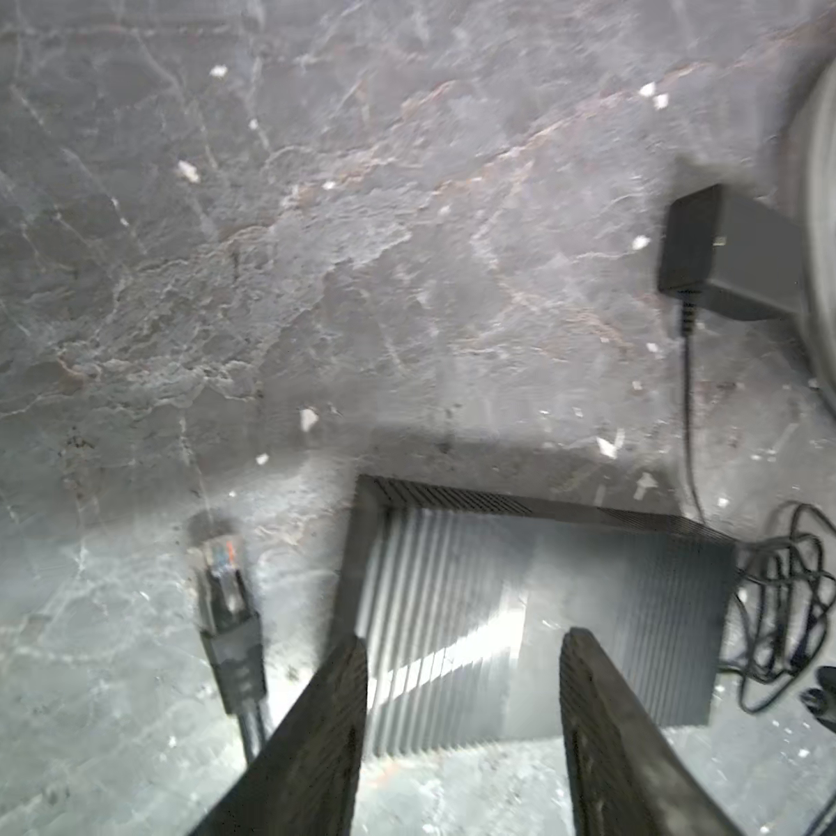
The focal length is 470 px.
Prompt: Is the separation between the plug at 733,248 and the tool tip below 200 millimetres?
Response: yes

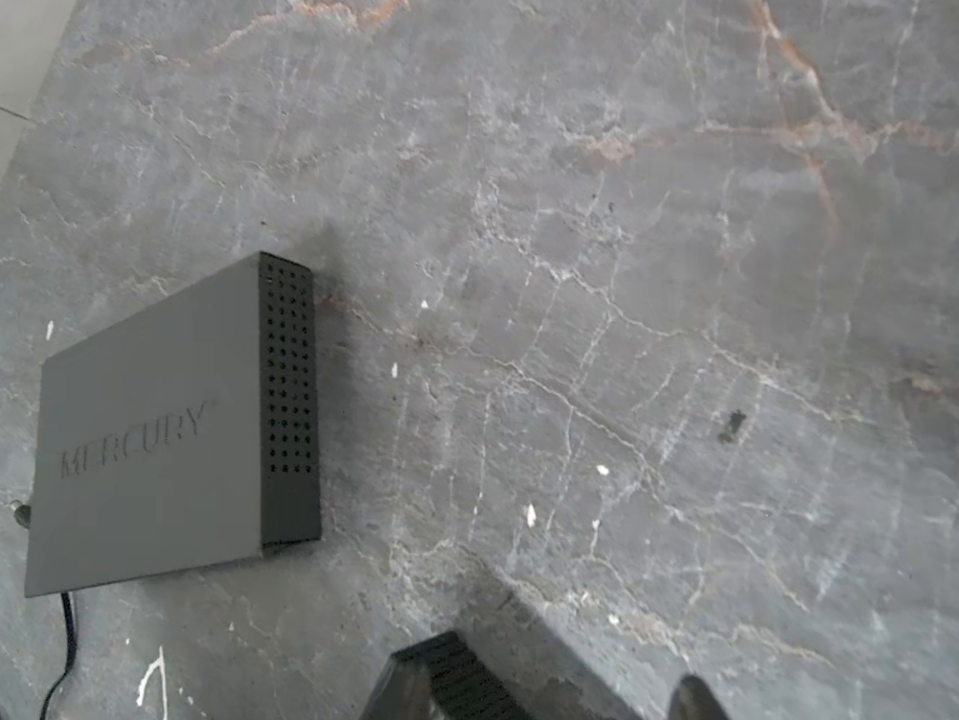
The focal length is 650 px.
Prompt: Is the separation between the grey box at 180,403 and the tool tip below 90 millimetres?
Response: no

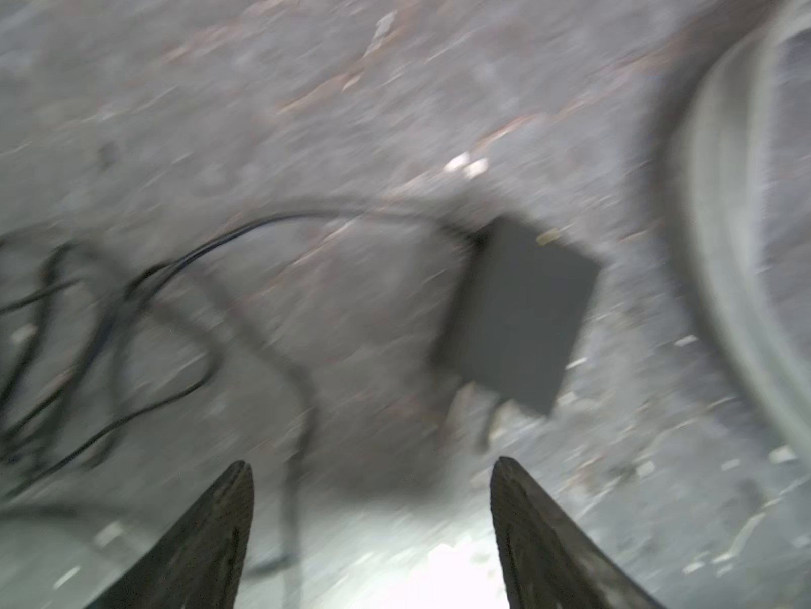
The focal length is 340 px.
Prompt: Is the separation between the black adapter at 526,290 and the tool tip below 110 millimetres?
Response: yes

